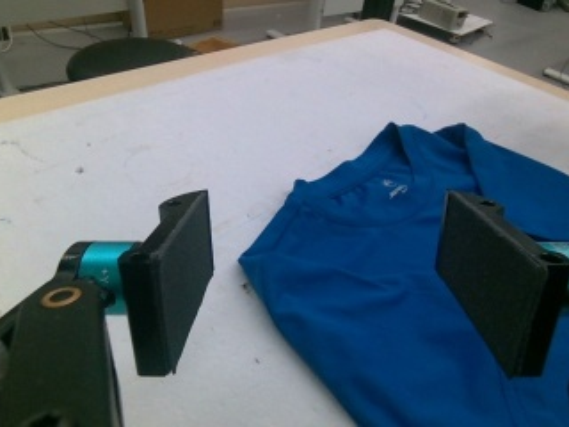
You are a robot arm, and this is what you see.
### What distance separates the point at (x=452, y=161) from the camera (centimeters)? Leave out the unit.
33.6

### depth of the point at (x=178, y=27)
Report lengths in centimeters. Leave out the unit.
209.5

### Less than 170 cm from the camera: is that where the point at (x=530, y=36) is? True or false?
False.

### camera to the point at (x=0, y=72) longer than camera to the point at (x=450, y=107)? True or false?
True.

